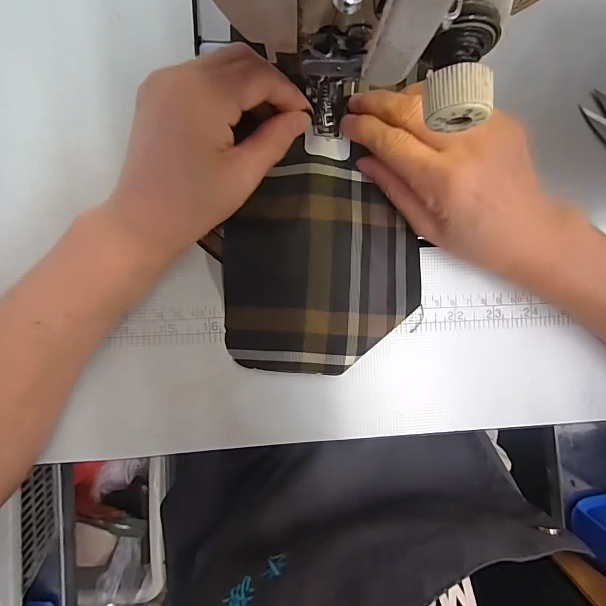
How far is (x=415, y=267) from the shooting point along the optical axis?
0.750 ft

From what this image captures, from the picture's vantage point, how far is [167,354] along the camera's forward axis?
0.756 ft

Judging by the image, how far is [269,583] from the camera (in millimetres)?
205

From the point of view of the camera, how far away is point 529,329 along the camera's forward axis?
237 mm

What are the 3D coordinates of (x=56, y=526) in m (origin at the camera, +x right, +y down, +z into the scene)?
(-0.285, 0.261, 0.471)

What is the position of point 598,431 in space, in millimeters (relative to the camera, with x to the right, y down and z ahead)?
(409, 177, 492)

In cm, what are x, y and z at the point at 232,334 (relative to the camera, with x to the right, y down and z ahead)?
(-4.2, 1.9, 23.3)

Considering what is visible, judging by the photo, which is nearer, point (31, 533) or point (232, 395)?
point (232, 395)

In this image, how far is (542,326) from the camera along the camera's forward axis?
0.773 feet

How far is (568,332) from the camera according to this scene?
0.768 ft

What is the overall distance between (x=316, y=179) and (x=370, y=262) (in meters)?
0.059

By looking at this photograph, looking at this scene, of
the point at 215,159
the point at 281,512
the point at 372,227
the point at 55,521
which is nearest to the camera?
the point at 215,159

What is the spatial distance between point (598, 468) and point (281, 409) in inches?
20.68

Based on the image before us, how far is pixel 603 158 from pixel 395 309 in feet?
0.559

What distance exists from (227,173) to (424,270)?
0.128m

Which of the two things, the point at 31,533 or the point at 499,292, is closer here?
the point at 499,292

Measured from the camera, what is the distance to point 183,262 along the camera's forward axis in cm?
23.2

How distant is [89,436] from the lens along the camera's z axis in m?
0.231

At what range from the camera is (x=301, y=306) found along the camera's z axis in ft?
0.752

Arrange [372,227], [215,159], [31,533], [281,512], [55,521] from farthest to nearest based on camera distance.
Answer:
[55,521], [31,533], [281,512], [372,227], [215,159]

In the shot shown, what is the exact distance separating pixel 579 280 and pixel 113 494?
968mm

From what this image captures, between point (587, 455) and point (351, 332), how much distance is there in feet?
1.622

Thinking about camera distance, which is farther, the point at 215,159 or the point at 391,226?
the point at 391,226
